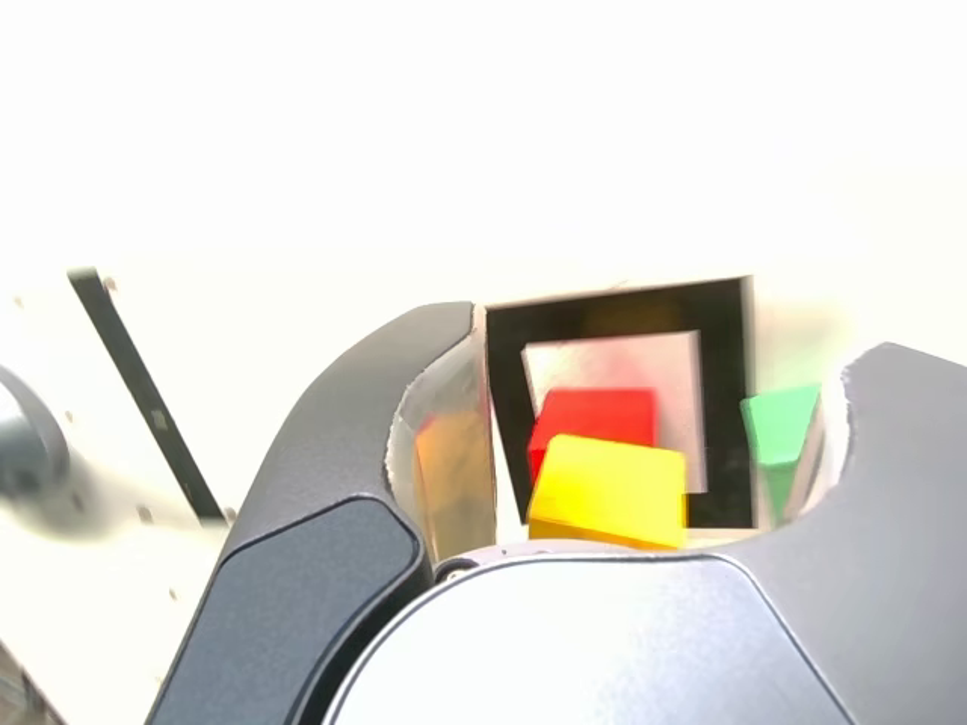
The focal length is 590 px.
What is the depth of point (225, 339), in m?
0.262
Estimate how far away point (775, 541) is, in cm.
6.0
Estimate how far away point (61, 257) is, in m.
0.267
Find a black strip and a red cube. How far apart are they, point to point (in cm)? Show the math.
Black strip: at (85, 280), depth: about 26.9 cm
Red cube: at (609, 414), depth: about 21.1 cm
Gap across the image: about 23.5 cm
Depth gap = 26.9 - 21.1 = 5.8 cm
Distance = sqrt(gap across the image^2 + depth gap^2) = sqrt(23.5^2 + 5.8^2) = 24.2 cm
